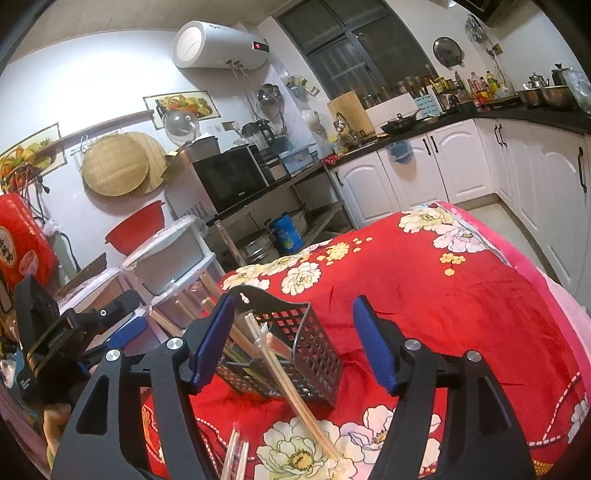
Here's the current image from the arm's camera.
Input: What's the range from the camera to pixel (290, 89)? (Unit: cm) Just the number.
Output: 184.4
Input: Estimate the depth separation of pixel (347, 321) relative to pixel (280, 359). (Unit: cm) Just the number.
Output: 13.5
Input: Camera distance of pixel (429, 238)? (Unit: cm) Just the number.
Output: 42.1
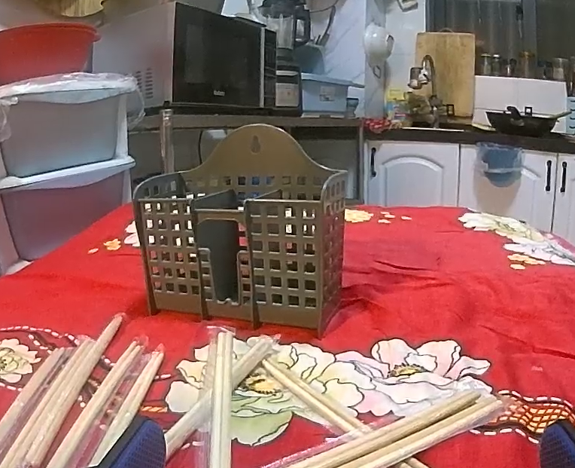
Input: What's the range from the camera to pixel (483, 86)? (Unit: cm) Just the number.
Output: 221.6
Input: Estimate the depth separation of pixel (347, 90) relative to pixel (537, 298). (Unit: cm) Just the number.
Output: 158.0
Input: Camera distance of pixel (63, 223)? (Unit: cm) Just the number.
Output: 85.9
